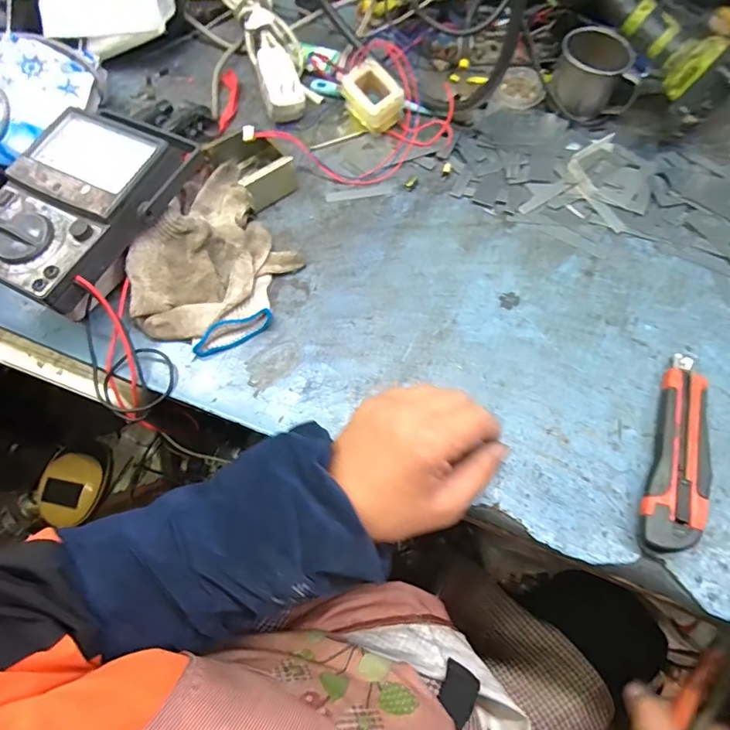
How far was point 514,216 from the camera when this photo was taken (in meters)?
0.468

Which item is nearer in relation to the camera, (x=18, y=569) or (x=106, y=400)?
(x=18, y=569)

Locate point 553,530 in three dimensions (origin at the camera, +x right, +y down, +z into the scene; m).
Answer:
(0.135, 0.119, 0.342)

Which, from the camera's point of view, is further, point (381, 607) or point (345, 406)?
point (381, 607)

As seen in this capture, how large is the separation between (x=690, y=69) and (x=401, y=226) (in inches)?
11.78

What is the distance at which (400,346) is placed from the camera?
41.2 centimetres

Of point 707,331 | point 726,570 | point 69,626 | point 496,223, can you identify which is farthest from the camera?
point 496,223

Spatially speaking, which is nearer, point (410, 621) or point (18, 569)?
point (18, 569)

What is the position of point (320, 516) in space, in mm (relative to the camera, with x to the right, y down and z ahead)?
(-28, 96, 303)

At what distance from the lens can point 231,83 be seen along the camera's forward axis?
55.5cm

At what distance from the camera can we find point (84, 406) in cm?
117.0

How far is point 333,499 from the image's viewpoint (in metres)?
0.304

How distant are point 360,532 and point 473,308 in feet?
0.738

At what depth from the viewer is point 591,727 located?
0.517 metres

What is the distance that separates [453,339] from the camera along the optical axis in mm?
415

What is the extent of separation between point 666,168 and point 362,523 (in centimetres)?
45.9

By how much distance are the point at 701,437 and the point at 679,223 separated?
0.217 meters

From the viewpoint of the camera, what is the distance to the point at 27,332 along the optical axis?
1.453 ft

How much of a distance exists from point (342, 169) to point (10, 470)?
1.166 m

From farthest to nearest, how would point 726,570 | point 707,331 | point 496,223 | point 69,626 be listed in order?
point 496,223, point 707,331, point 726,570, point 69,626

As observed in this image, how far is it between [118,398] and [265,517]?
0.207m

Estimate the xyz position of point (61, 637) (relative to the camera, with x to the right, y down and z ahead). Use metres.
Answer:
(-0.175, 0.157, 0.275)

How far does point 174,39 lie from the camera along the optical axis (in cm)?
58.9
